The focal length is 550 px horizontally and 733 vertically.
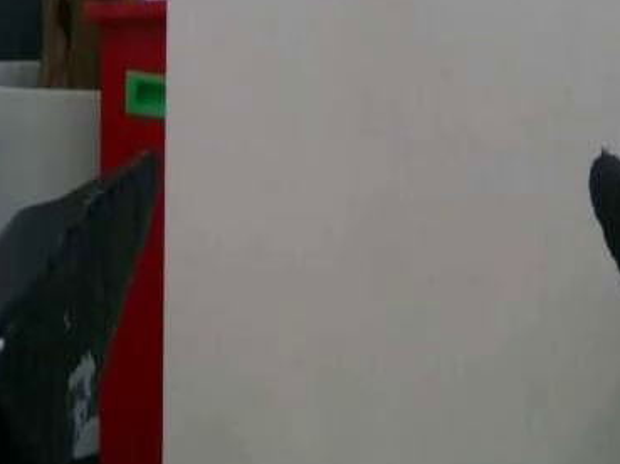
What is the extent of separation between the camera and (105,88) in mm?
671

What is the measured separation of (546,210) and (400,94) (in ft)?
0.436

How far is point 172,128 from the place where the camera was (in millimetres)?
491

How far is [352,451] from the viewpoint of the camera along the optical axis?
0.493m

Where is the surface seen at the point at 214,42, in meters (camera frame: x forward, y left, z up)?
(0.469, 0.082, 0.123)

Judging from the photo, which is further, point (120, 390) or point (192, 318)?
point (120, 390)

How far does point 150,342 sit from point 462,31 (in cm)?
44.4

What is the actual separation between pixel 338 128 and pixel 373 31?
6.6 cm

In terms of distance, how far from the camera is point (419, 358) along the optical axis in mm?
465

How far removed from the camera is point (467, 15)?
41.3cm

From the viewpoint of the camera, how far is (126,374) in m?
0.680

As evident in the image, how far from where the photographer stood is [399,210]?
1.479ft

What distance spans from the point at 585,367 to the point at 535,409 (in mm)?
47

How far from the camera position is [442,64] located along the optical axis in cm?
42.4

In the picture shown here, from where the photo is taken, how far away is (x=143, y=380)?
26.42 inches

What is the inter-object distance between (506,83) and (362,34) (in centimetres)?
11.7

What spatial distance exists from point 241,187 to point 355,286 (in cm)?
11.8

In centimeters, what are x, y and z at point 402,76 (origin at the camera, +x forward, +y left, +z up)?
(43.3, -7.5, 9.4)

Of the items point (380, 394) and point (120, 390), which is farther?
point (120, 390)

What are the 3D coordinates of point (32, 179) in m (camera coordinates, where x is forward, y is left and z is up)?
(0.736, 0.367, 0.054)
